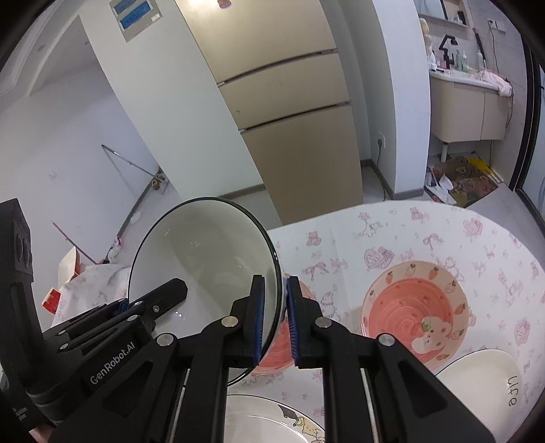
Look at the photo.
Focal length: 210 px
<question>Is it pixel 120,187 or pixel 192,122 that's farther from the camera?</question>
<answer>pixel 120,187</answer>
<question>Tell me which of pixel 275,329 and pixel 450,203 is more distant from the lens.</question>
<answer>pixel 450,203</answer>
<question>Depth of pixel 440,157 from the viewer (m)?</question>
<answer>approximately 1.295 m</answer>
